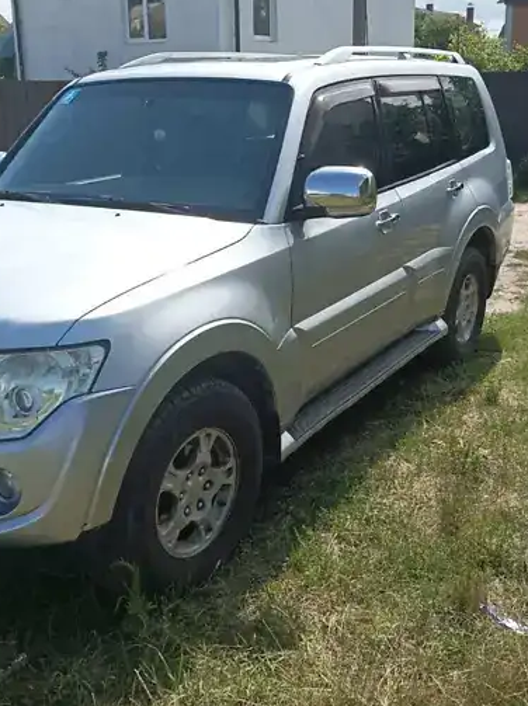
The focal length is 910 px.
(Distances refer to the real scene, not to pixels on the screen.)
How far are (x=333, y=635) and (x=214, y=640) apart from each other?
1.26 ft

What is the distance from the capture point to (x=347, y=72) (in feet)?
13.9

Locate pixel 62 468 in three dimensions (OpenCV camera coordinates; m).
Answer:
(-0.57, 0.32, 2.59)

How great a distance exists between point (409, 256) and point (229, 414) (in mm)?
1892

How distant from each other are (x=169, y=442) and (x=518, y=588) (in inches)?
53.0

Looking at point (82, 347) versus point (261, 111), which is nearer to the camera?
point (82, 347)

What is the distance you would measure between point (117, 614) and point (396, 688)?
3.08ft

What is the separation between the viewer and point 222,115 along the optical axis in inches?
153

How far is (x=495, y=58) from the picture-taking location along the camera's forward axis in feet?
102

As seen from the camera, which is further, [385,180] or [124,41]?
[124,41]

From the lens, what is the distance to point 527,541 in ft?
11.5

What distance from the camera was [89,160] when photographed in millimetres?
3988

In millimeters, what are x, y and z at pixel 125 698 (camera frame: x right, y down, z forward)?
(-396, 992, 2662)

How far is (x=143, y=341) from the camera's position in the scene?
277cm

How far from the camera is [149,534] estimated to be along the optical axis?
289 centimetres

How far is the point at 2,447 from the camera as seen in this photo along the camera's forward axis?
2583 mm

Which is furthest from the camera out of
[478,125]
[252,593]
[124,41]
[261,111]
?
[124,41]

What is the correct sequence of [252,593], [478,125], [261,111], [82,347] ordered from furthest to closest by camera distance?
[478,125] → [261,111] → [252,593] → [82,347]

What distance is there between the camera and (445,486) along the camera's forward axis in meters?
4.00

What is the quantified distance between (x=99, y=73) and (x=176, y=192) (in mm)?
1192

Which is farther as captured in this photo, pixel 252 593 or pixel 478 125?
pixel 478 125

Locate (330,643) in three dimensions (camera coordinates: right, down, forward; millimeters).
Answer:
(213, 923, 2923)

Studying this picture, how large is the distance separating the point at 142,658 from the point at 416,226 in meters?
2.76
